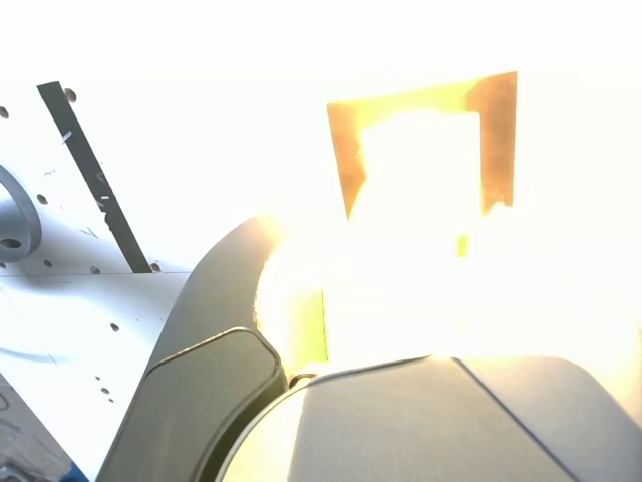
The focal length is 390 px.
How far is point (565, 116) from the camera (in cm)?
19.0
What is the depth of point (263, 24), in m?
0.202
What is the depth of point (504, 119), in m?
0.197
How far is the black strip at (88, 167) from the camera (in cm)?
27.5
